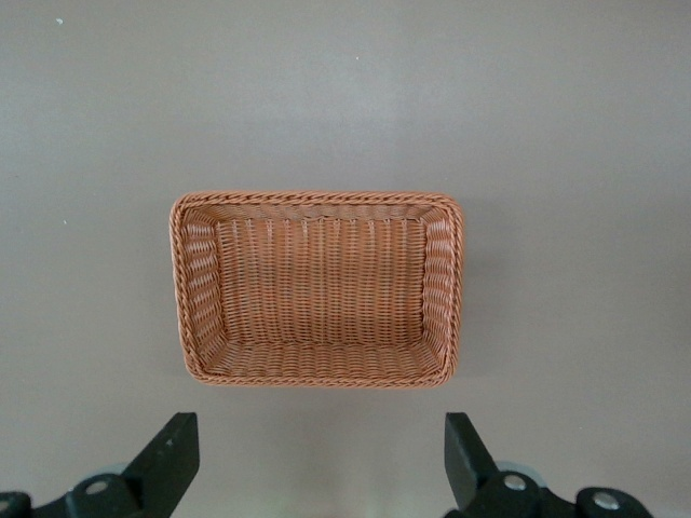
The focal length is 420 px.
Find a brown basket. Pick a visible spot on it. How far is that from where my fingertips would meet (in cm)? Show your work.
Where the fingertips would meet: at (322, 421), depth ≈ 16.4 cm
Brown basket: at (312, 199), depth ≈ 47.6 cm
Ahead = object depth - fingertip depth = 47.6 - 16.4 = 31.2 cm
Right of the fingertips ≈ -3.1 cm
Down from the fingertips ≈ -13.6 cm
Straight-line distance = √(ahead² + right² + down²) = √(31.2² + (-3.1)² + (-13.6)²) = 34.2 cm
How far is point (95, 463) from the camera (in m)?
0.624
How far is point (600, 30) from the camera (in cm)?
48.9
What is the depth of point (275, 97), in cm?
51.1
